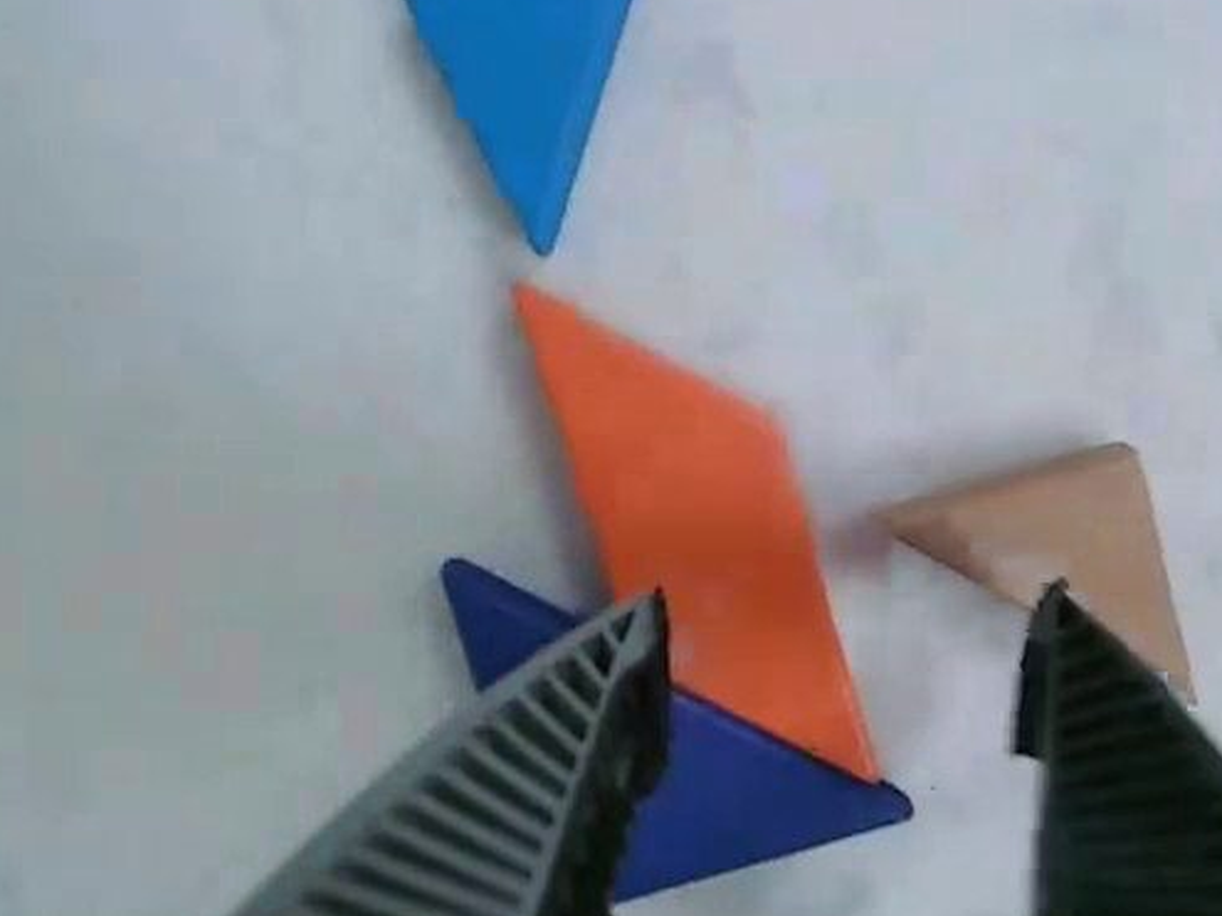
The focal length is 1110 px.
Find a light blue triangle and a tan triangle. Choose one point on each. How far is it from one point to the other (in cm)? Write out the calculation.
Light blue triangle: pixel (549, 28), depth ≈ 12.7 cm
Tan triangle: pixel (1067, 534), depth ≈ 13.8 cm
Gap across the image ≈ 8.5 cm
Depth gap = 13.8 - 12.7 = 1.1 cm
Distance = √(gap across the image² + depth gap²) = √(8.5² + 1.1²) = 8.6 cm
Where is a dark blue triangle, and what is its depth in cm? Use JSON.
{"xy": [734, 793], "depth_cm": 14.2}
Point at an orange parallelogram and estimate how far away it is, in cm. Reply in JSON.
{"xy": [685, 509], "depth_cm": 13.8}
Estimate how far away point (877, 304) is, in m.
0.140
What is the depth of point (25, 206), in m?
0.135
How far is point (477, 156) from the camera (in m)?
0.136
